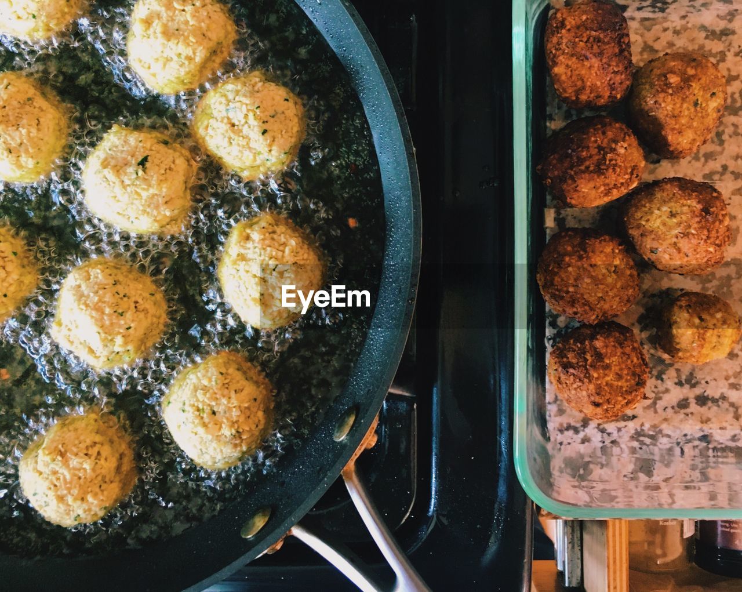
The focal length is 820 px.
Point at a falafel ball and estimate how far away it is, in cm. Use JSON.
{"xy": [78, 469], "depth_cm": 31.0}
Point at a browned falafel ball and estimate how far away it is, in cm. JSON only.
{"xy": [679, 225], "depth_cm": 31.5}
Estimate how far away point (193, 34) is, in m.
0.307
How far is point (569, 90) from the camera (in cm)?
32.0
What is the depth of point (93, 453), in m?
0.316
